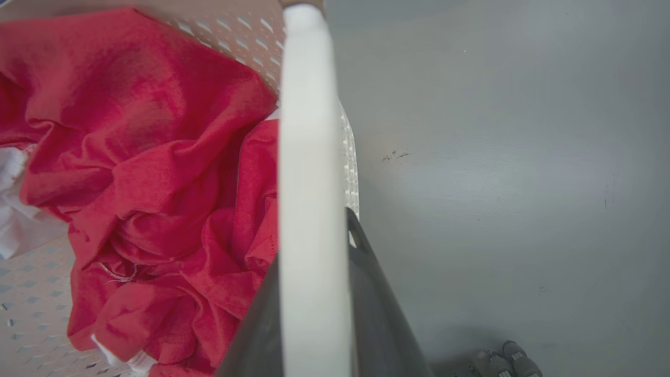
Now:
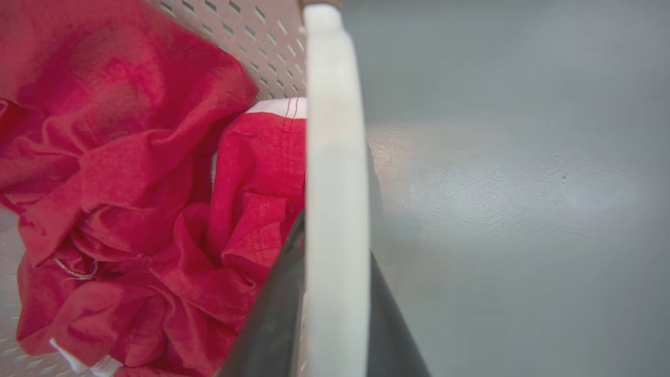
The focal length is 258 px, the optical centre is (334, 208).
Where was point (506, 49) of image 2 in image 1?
out of view
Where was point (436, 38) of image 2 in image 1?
out of view
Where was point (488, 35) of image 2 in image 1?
out of view
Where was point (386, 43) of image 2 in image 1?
out of view
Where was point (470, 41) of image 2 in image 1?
out of view
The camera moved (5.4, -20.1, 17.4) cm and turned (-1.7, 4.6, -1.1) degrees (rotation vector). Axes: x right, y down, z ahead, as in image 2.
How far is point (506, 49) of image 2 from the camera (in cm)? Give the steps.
Match in image 1: out of view, so can't triangulate
Depth: about 17.1 cm
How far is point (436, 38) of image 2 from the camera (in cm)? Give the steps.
Match in image 1: out of view, so can't triangulate
Depth: about 18.4 cm
